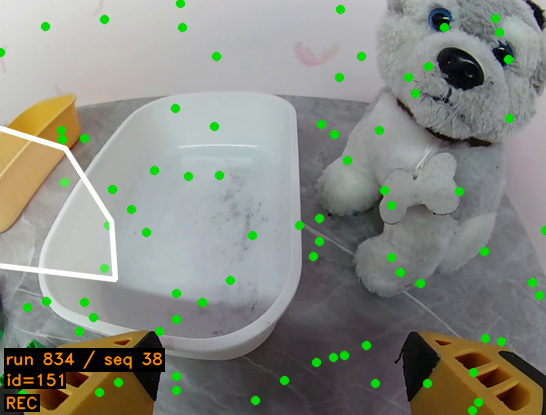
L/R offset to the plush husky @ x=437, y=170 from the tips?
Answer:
right by 8.1 cm
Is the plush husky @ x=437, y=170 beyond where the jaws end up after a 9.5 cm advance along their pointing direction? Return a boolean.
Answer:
false
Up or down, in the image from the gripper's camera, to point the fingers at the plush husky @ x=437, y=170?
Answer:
up
